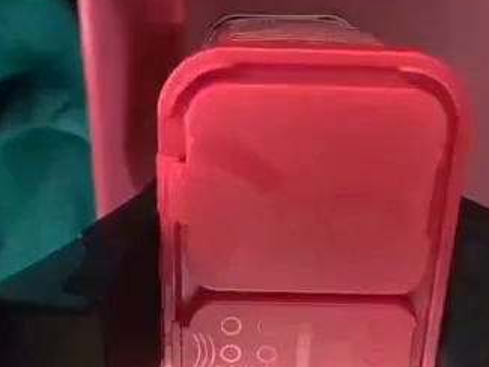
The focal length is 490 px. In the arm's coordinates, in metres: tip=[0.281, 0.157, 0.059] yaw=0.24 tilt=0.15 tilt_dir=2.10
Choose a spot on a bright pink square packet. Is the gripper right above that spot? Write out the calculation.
Bright pink square packet: pixel (307, 208)
Where the gripper would land: (288, 201)
Error right in the picture ≈ 0.001 m
Error up in the picture ≈ 0.011 m
Picture right, in the arm's axes = (cos(yaw), sin(yaw)) = (cos(0.24), sin(0.24)) = (0.971, 0.238)
Picture up, in the arm's axes = (-sin(yaw), cos(yaw)) = (-0.238, 0.971)
Move = error right * picture right + error up * picture up = 0.001 * (0.971, 0.238) + 0.011 * (-0.238, 0.971) = (-0.002, 0.011) m
Target = tip + move = (0.281, 0.157) + (-0.002, 0.011) = (0.279, 0.168) m
Length of the move = sqrt((-0.002)^2 + 0.011^2) = 0.011 m
Lined up (within 0.02 m)? 0.011 < 0.02, so yes
